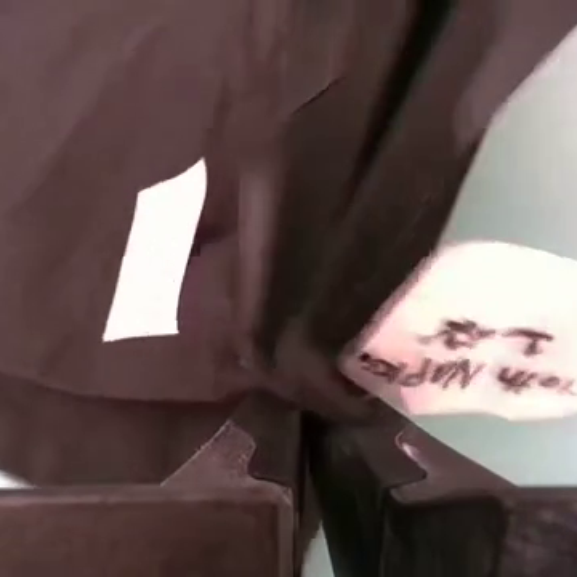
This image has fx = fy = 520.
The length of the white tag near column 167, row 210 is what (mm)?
48mm
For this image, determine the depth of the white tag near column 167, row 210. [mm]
151mm
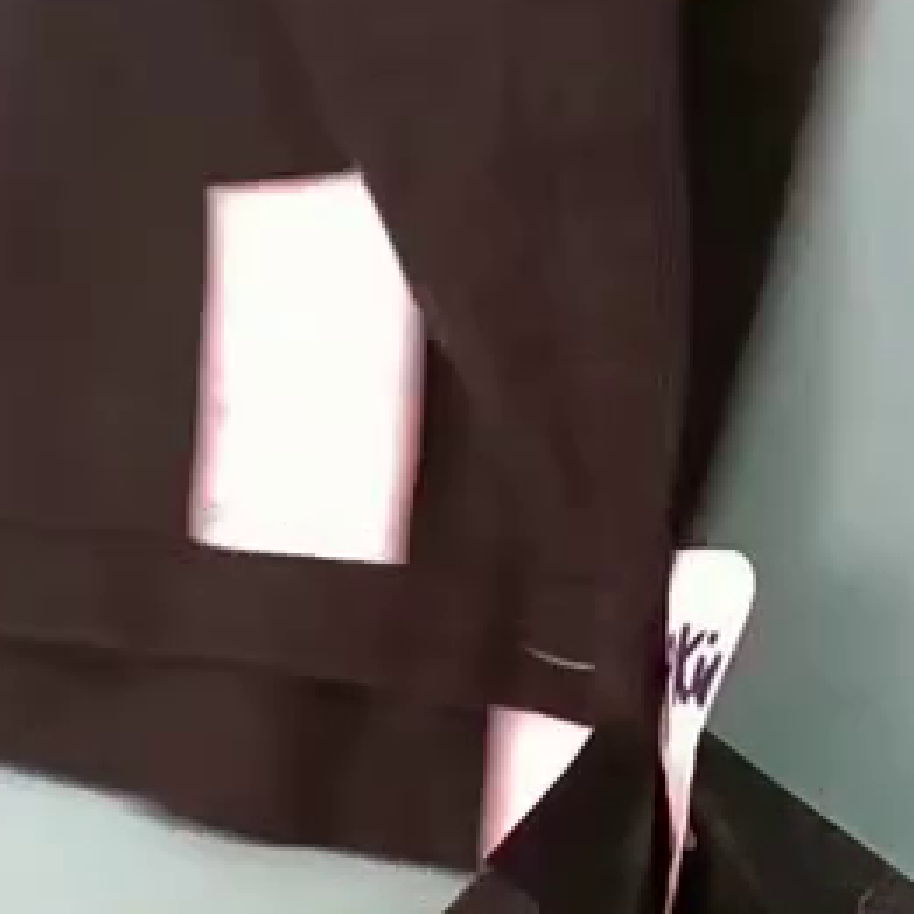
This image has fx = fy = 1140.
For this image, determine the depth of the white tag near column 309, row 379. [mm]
144mm
